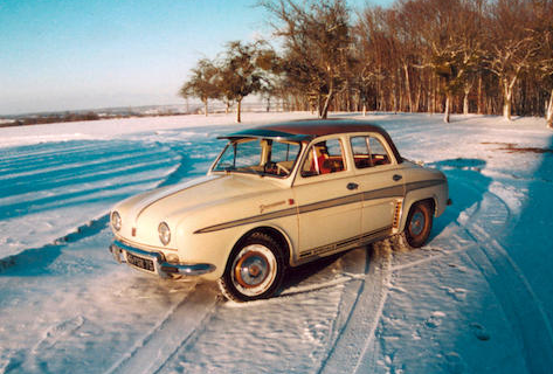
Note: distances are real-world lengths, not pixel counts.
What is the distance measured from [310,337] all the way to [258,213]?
4.42 ft

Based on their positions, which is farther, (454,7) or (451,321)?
(454,7)

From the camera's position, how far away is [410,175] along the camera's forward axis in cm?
600

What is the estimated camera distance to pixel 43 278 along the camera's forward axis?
5.57 meters

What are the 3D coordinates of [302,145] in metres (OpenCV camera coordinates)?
(0.30, -0.48, 5.11)

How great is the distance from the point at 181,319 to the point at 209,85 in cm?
5043

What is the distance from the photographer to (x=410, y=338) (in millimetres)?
3780

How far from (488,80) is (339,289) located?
174 feet

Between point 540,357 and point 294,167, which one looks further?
point 294,167

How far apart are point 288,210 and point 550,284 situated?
306 centimetres

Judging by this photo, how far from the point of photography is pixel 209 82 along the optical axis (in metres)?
53.4

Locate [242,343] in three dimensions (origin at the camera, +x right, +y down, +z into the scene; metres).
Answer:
(-0.30, 1.41, 3.86)

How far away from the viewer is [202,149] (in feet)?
73.8

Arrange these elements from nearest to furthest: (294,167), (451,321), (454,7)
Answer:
(451,321), (294,167), (454,7)

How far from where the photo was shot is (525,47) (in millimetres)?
32497

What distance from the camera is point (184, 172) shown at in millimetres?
14377

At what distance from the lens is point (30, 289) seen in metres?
5.22

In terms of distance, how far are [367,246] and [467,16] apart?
47693 mm

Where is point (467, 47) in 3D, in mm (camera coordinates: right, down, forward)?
(14799, -10811, 33889)

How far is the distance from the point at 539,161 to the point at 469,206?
7.64 m

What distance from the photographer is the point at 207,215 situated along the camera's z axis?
168 inches

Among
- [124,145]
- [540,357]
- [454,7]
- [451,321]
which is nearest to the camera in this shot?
[540,357]

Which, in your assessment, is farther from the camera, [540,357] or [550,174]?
[550,174]
